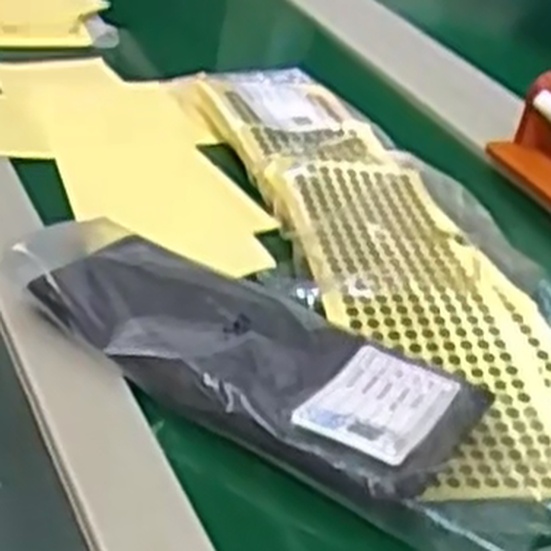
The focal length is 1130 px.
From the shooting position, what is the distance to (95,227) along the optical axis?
0.545 m

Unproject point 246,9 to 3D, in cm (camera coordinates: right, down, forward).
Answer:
(-2.7, -24.8, 103.9)

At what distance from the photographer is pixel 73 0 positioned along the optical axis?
0.827 m

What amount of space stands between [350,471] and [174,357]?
0.086 meters

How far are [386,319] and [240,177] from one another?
182 millimetres

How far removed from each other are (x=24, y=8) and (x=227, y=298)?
0.422m

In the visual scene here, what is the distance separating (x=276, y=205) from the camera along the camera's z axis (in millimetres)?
623

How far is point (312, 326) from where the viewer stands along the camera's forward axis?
51.3 centimetres

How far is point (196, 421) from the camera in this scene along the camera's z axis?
0.466 metres

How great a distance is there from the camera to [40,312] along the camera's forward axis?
1.623ft

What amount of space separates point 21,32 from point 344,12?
12.22 inches

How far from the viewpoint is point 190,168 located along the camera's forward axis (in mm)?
682

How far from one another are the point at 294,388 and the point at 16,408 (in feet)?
0.373

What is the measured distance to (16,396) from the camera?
44.3cm

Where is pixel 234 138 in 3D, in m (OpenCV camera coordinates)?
(-0.025, -0.084, 0.682)

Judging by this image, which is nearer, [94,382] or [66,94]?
[94,382]

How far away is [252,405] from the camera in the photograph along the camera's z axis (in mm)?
451

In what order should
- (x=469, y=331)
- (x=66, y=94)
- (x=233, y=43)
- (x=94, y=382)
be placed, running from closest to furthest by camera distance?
(x=94, y=382), (x=469, y=331), (x=66, y=94), (x=233, y=43)

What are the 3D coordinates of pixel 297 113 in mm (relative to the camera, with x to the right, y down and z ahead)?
(14, -102, 706)

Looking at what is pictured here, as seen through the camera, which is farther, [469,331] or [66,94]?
[66,94]

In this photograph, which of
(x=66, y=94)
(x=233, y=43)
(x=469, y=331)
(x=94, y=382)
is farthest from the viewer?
(x=233, y=43)

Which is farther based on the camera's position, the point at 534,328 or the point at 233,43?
the point at 233,43

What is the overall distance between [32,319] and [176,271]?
72 millimetres
